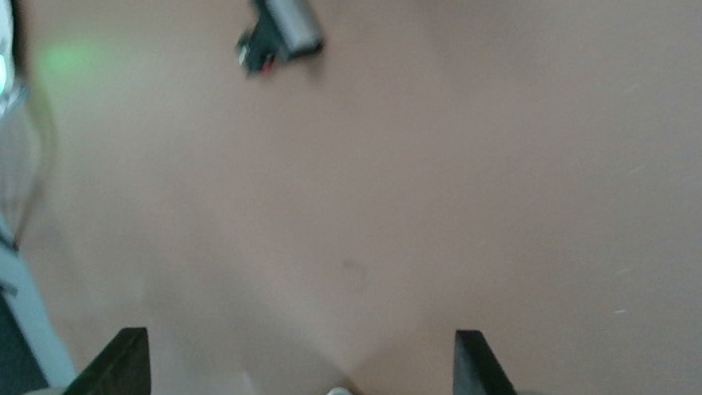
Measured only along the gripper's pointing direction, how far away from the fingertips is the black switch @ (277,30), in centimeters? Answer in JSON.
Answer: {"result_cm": 17.5}
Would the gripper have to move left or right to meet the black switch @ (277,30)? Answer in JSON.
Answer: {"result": "left"}
